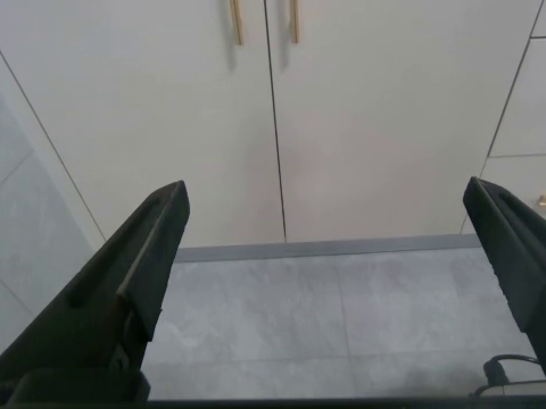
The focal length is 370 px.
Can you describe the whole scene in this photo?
Two dark gripper fingers reach in from the left and right edges, with a grey tiled floor between them. Behind them stand pale cabinet doors with slim gold-coloured handles, and a black cable shows at the lower right.
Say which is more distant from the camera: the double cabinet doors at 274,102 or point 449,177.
point 449,177
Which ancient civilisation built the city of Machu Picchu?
The Inca built Machu Picchu.
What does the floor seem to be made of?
Stone-look tiles
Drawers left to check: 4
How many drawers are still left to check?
4 drawers
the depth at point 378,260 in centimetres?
90.8 centimetres
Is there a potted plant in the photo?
No, there is no potted plant in view.
